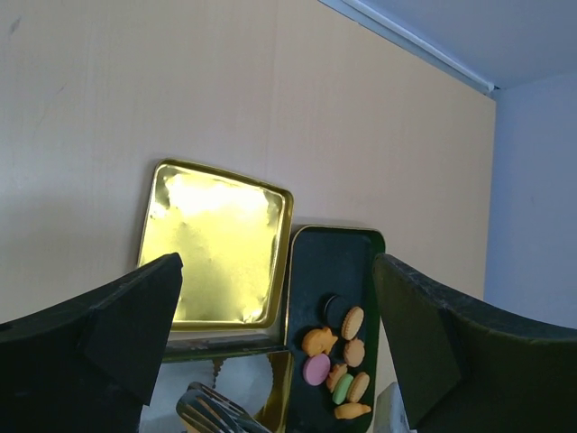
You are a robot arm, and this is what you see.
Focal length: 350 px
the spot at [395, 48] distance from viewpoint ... 572 millimetres.
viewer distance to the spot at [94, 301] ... 92 millimetres.
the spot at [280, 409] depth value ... 413 millimetres.
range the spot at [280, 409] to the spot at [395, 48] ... 560 millimetres.
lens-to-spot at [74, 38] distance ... 310 millimetres.
